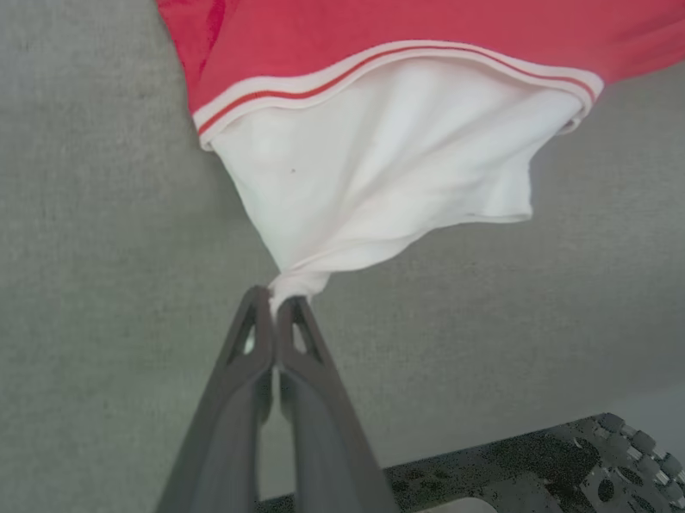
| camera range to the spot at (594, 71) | 24 centimetres |
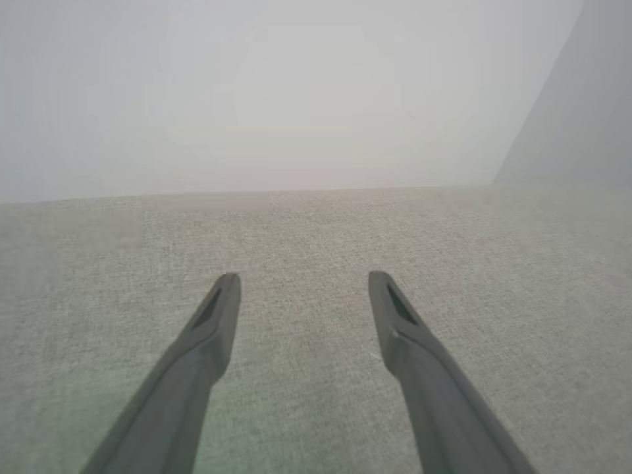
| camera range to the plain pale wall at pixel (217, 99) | 41 centimetres |
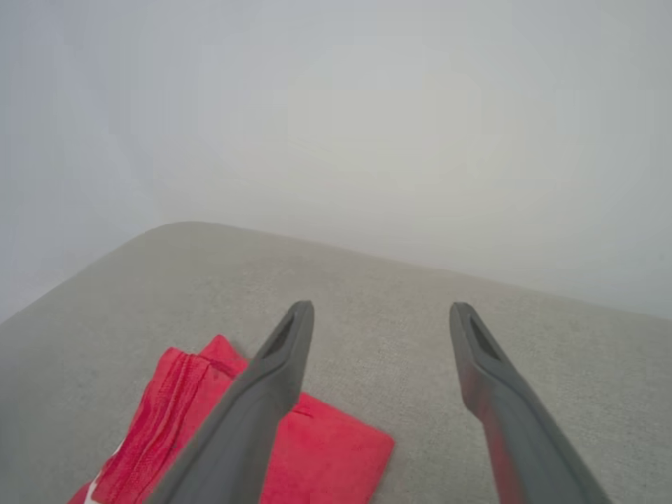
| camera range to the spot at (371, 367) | 33 centimetres |
